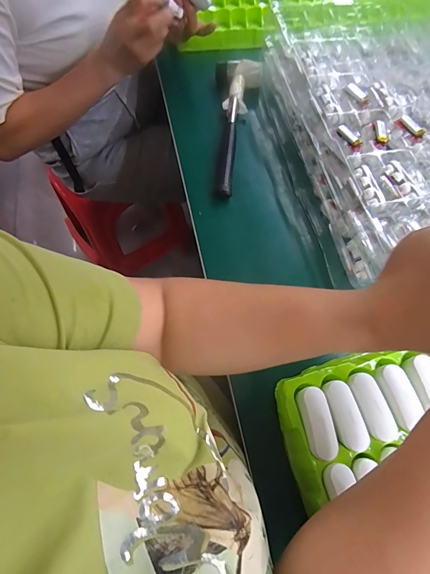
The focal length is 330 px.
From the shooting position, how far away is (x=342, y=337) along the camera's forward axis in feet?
0.843

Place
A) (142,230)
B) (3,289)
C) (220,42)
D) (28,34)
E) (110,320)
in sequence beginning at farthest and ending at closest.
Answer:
(142,230) → (220,42) → (28,34) → (110,320) → (3,289)

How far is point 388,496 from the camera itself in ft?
0.728

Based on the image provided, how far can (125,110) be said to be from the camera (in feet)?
2.053

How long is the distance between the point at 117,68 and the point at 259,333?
45.8 centimetres

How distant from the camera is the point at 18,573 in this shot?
0.473 ft

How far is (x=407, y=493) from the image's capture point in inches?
8.50

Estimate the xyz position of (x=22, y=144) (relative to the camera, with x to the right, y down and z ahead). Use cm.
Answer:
(-31.4, -23.2, 52.7)

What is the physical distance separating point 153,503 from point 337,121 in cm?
45.5

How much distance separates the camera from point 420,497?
0.691ft

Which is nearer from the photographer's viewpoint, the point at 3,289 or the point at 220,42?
the point at 3,289

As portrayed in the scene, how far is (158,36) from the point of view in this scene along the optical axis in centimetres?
44.5

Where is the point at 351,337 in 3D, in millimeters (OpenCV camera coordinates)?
(105, 38, 252)

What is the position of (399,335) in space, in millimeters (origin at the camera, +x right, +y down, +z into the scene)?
(127, 33, 227)

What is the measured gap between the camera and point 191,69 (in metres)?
0.587

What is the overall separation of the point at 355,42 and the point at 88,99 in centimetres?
41.3

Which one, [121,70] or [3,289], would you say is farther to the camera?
[121,70]

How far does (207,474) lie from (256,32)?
0.679 m

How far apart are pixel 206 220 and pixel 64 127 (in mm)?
300

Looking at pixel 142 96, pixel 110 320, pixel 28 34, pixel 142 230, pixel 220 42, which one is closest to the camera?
pixel 110 320

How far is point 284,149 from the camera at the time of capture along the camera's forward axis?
19.64 inches

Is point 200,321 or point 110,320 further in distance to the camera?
point 200,321

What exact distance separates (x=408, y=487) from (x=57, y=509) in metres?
0.213
